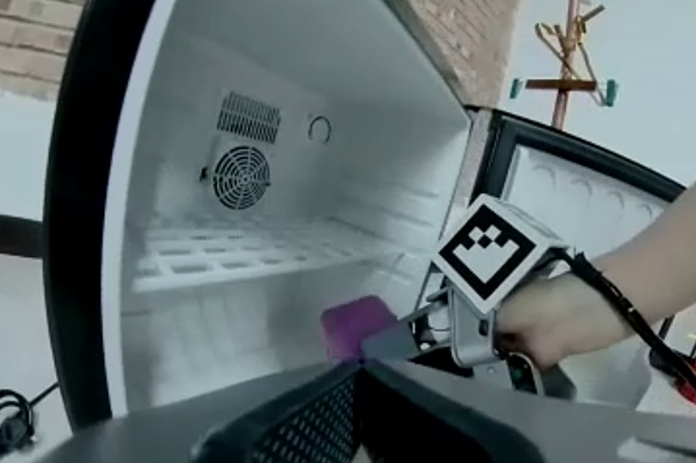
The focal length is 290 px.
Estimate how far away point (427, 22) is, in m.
1.003
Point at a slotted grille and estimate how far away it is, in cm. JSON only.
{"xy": [241, 117], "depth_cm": 33.8}
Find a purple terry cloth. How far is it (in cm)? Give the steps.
Location: (349, 322)
Opposite edges: (326, 339), (396, 316)
Apparent size = sqrt((396 - 326)^2 + (339 - 316)^2) = 74 px
Actual size: about 7.8 cm
Depth = focal length * actual size / apparent size = 290 * 7.8 / 74 = 30.6 cm
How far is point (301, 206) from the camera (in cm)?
45.7
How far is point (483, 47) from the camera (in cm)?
124.3
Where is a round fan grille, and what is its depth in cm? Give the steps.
Location: (241, 171)
Opposite edges: (241, 146), (241, 208)
Apparent size = 208 - 146 = 62 px
Actual size: about 8.0 cm
Depth = focal length * actual size / apparent size = 290 * 8.0 / 62 = 37.4 cm
